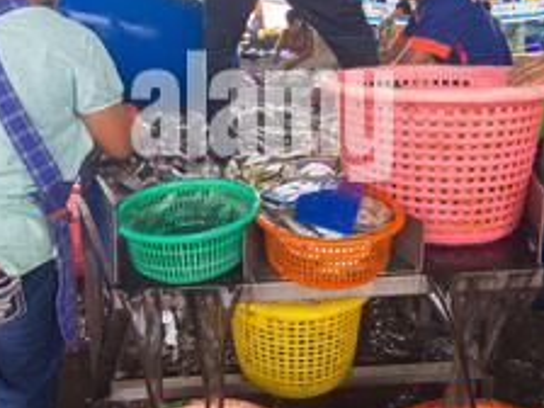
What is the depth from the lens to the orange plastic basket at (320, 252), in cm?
127.9
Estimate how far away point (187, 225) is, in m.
1.348
